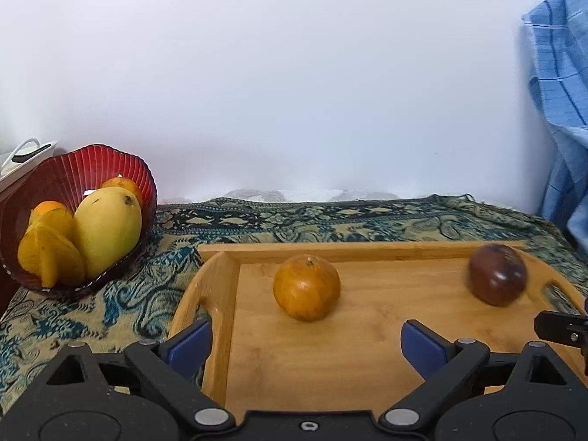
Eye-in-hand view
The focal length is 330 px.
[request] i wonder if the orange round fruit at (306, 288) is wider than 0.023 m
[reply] Yep.
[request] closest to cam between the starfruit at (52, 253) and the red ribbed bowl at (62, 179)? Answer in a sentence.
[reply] For the starfruit at (52, 253) versus the red ribbed bowl at (62, 179), closer to the camera is the starfruit.
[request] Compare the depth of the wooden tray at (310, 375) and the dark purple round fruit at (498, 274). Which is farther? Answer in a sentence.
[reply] Looking at the wooden tray at (310, 375) and the dark purple round fruit at (498, 274), the one further back is the dark purple round fruit.
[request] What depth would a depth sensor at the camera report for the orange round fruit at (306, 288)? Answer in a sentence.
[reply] From the viewpoint of this photo, the orange round fruit at (306, 288) is 0.237 m away.
